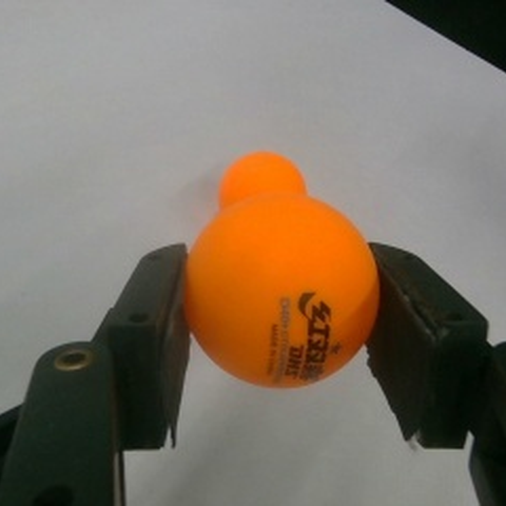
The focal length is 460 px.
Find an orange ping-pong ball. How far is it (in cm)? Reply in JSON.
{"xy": [283, 292], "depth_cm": 6.8}
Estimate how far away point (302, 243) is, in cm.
7.1
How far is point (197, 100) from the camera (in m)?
0.272
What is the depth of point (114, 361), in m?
0.072
